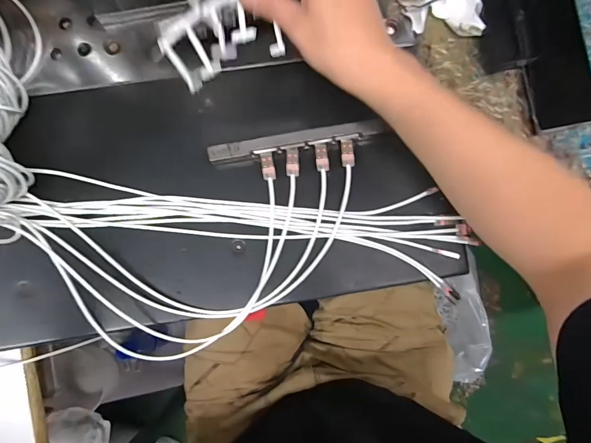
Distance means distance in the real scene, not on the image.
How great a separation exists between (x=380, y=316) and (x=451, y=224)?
207 millimetres

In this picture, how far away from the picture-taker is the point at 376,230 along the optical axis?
379 millimetres

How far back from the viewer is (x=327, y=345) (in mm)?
552

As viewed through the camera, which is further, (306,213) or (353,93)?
(306,213)

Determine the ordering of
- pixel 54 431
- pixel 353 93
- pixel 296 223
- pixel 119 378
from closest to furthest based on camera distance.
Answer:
pixel 353 93
pixel 296 223
pixel 54 431
pixel 119 378

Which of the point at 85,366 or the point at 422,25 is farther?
the point at 85,366

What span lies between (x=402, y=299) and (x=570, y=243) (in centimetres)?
27.7

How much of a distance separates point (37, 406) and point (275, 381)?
28.7cm

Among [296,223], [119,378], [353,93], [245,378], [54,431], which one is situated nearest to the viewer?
[353,93]

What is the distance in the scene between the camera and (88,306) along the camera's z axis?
1.211ft

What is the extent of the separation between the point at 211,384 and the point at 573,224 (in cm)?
46.6

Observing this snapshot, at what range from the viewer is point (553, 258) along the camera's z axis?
0.270 metres

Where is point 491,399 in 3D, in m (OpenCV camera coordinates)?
(0.693, 0.628, 1.162)

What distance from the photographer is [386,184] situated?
38.7 cm

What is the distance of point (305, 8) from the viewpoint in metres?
0.306

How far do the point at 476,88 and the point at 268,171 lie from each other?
0.246 metres

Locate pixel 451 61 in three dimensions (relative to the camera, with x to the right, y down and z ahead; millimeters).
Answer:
(172, -174, 398)

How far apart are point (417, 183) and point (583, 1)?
11.00 inches

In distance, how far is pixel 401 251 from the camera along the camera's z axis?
1.227ft

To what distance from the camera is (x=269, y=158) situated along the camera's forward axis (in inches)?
14.92

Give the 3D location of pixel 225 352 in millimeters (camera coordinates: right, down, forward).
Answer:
(-99, 189, 496)

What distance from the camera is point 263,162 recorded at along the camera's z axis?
0.377 meters

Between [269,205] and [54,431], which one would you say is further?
[54,431]
